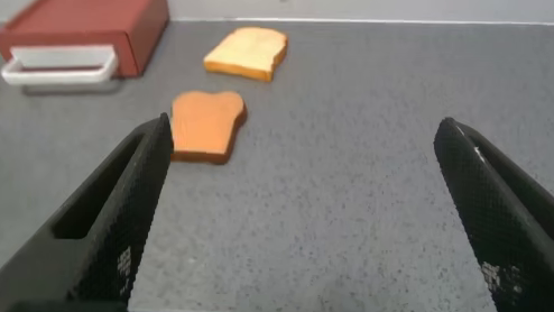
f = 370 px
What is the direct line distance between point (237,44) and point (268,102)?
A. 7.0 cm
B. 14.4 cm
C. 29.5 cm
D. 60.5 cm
B
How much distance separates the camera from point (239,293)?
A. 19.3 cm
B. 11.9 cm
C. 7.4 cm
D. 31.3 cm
D
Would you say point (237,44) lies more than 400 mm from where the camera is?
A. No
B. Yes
B
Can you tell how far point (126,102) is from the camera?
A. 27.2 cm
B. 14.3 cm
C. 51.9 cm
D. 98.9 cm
C
